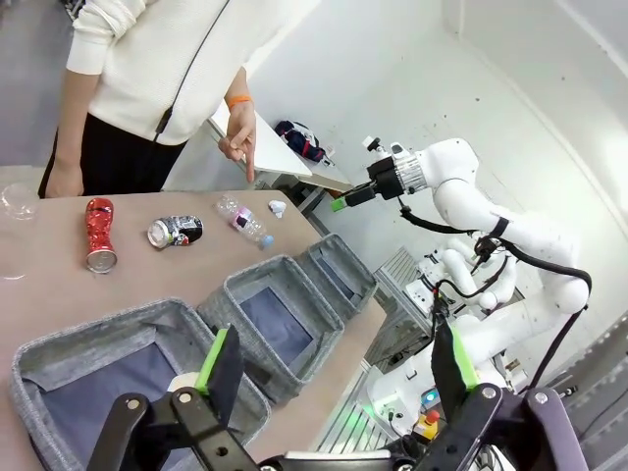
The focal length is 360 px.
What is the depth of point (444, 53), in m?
3.345
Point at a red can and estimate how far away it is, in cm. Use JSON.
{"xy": [99, 211], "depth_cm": 50.7}
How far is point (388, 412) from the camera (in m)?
0.968
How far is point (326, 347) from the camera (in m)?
0.686
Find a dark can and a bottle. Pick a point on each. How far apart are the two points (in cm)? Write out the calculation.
Dark can: pixel (175, 230), depth: about 64.0 cm
Bottle: pixel (234, 213), depth: about 88.8 cm
Offset across the image: about 7.6 cm
Depth offset = 88.8 - 64.0 = 24.8 cm
Distance = sqrt(offset across the image^2 + depth offset^2) = sqrt(7.6^2 + 24.8^2) = 25.9 cm
